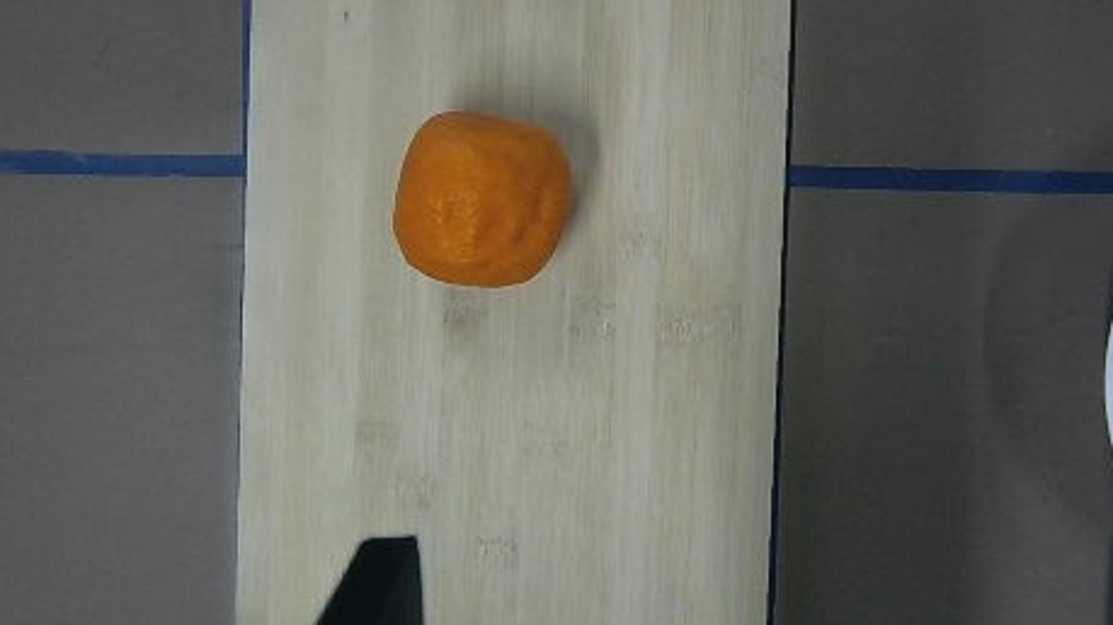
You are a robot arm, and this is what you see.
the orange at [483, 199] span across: 72 millimetres
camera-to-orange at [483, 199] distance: 442 millimetres
